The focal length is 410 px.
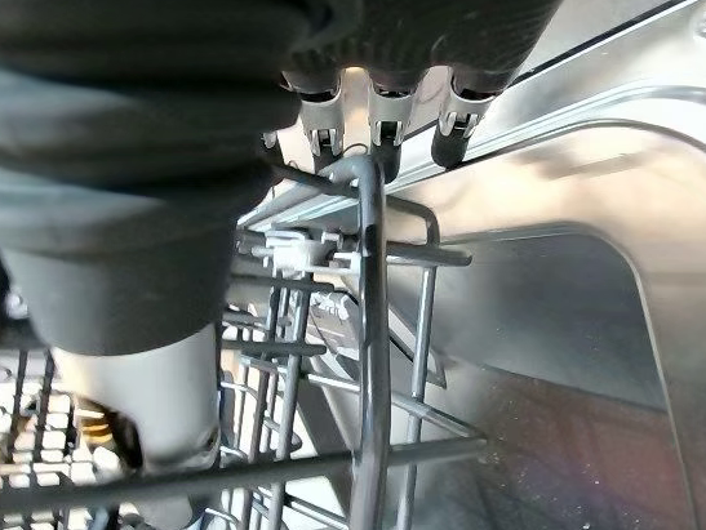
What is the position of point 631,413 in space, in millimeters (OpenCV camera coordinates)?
(108, 58, 160)

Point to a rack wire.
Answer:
(373, 353)

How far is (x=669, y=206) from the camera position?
126mm

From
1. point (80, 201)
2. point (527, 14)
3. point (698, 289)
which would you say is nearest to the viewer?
point (80, 201)

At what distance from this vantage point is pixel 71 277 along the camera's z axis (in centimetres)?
6.4

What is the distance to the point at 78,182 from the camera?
0.180ft

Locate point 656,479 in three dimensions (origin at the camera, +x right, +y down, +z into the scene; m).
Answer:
(0.116, 0.082, 0.155)

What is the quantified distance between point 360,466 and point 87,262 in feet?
0.285

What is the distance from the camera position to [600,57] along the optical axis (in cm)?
14.4

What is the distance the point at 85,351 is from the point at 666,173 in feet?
0.514

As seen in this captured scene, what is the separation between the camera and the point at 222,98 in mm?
57

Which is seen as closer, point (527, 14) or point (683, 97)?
point (527, 14)

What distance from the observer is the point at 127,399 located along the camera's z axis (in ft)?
0.303

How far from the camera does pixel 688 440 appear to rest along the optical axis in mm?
127

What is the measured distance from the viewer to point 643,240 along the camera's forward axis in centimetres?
13.3

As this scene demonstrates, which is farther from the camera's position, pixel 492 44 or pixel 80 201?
pixel 492 44

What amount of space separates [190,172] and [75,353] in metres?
0.052
